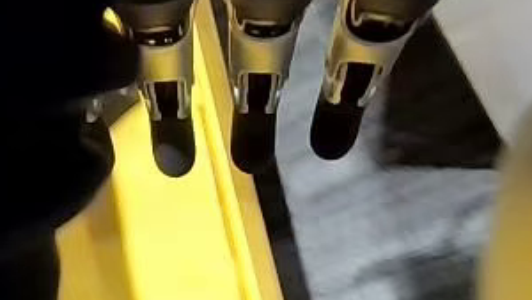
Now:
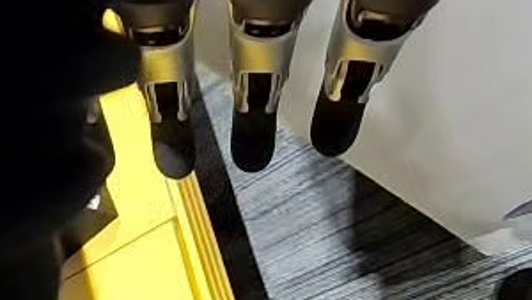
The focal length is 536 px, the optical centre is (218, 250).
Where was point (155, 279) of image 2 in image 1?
hidden
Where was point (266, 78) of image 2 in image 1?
on the gripper
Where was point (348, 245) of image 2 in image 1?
[376, 161]
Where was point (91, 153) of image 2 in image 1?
on the gripper
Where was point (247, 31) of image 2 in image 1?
on the gripper
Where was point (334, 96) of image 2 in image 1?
on the gripper
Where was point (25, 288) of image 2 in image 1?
on the gripper
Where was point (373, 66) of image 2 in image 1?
on the gripper
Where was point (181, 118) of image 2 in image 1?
on the gripper
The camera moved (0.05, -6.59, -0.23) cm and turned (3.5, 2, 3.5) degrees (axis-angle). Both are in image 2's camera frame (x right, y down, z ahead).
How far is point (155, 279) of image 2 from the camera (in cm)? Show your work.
Match in image 1: hidden, so can't triangulate
Depth by eye ≈ 40.1 cm
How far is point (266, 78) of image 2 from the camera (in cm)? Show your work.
Match in image 1: it moves with the camera, so can't triangulate
Depth by eye ≈ 13.3 cm
